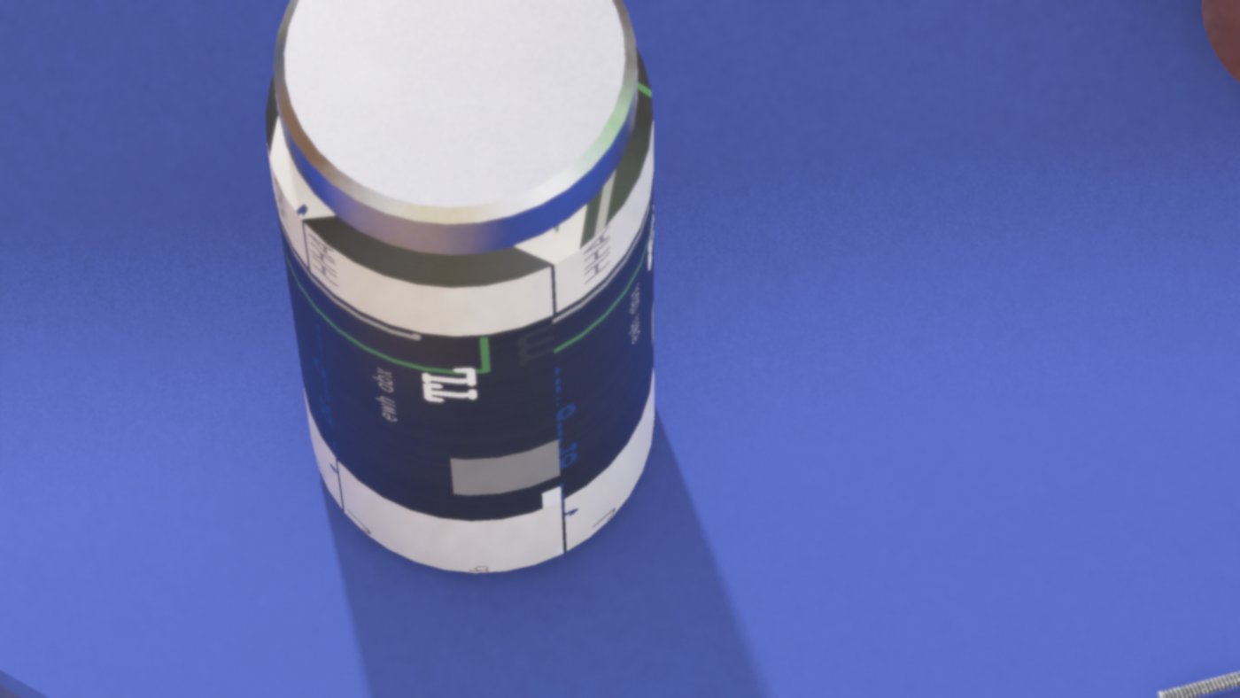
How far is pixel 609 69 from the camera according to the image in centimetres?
80.5

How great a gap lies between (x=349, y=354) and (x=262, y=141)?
0.407 ft

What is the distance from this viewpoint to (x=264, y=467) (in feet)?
3.058

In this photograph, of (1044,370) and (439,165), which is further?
(1044,370)

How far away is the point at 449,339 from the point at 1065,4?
0.200 metres

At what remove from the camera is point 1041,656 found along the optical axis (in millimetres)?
914

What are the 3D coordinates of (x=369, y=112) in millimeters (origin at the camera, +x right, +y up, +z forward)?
(-41, 39, 802)

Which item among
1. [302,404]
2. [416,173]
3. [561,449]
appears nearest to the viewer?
[416,173]

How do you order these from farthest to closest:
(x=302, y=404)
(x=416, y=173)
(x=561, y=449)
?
(x=302, y=404) → (x=561, y=449) → (x=416, y=173)

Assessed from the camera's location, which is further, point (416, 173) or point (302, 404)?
point (302, 404)

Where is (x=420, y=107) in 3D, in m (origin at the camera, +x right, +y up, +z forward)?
(-0.033, 0.039, 0.802)

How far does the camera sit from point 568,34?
2.650 ft

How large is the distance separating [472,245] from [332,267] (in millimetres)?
30

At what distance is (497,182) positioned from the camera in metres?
0.796

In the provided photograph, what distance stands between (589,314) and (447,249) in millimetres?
43

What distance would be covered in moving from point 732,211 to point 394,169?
0.554ft

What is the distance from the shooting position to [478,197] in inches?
31.29

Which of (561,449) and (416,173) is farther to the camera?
(561,449)

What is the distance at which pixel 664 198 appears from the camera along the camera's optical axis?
95.7 cm

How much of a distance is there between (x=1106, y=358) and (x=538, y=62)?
17.9 centimetres

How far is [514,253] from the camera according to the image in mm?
809

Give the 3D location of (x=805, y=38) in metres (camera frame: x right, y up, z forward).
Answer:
(0.037, 0.061, 0.972)

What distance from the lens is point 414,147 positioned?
79.9 centimetres
